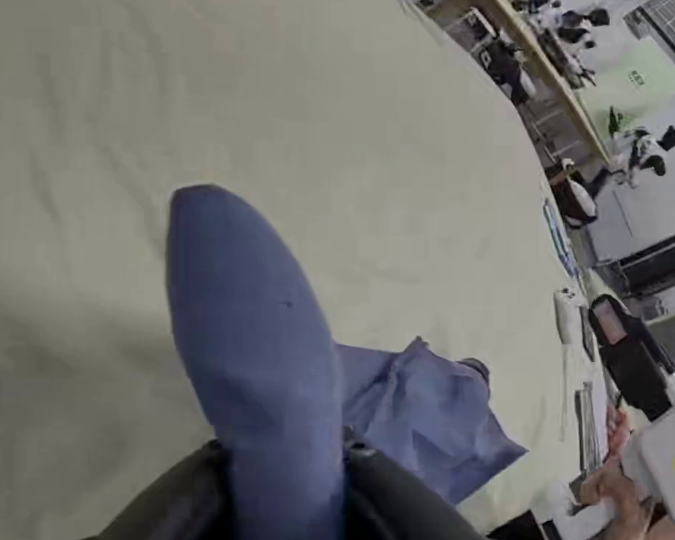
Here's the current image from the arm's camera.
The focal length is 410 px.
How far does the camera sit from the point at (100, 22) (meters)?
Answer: 0.272 m
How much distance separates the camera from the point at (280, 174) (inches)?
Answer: 15.0 in
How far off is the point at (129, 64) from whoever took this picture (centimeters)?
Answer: 28.5 cm
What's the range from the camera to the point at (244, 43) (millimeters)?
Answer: 416 mm
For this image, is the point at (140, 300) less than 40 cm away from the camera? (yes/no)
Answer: yes
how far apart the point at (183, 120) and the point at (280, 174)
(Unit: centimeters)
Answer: 10.6 cm
